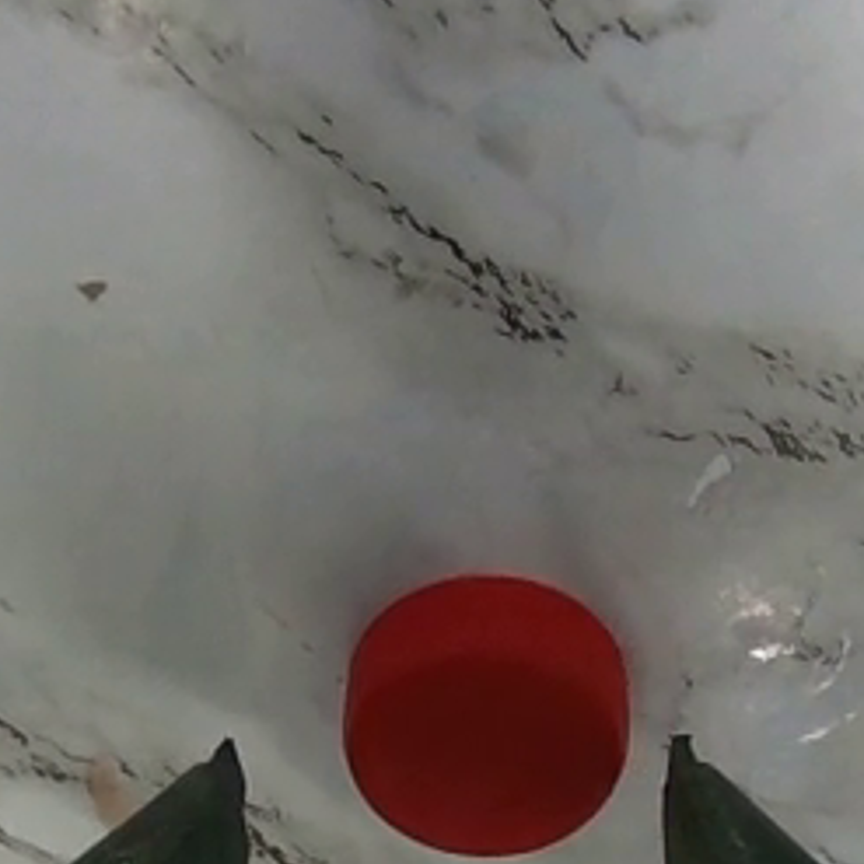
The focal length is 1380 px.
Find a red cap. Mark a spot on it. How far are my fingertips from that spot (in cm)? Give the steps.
Where the fingertips would meet: at (453, 791), depth ≈ 14.9 cm
Red cap: at (487, 704), depth ≈ 14.6 cm
Forward = object depth − fingertip depth = 14.6 − 14.9 = -0.3 cm
Right of the fingertips ≈ 0.4 cm
Down from the fingertips ≈ -0.9 cm
Straight-line distance = √(forward² + right² + down²) = √((-0.3)² + 0.4² + (-0.9)²) = 1.0 cm
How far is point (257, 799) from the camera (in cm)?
16.9
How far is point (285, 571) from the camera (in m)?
0.151
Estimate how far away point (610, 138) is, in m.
0.125
